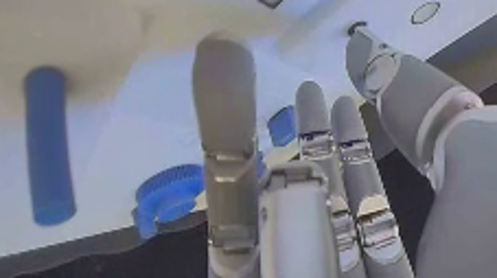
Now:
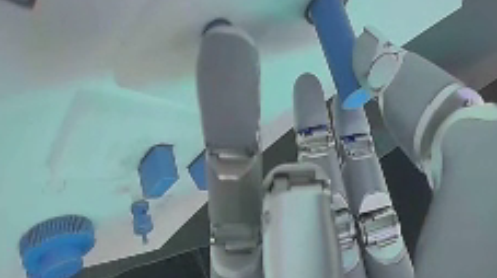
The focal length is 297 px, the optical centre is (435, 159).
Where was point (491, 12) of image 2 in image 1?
out of view
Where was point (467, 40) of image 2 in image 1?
out of view
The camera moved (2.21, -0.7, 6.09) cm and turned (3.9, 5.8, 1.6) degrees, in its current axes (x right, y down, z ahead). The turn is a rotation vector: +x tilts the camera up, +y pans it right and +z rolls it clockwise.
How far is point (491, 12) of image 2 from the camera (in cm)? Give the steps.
Same point in image 1: out of view, so can't triangulate
Depth ~ 27.8 cm
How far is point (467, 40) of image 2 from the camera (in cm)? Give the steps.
Same point in image 1: out of view, so can't triangulate
Depth ~ 31.0 cm
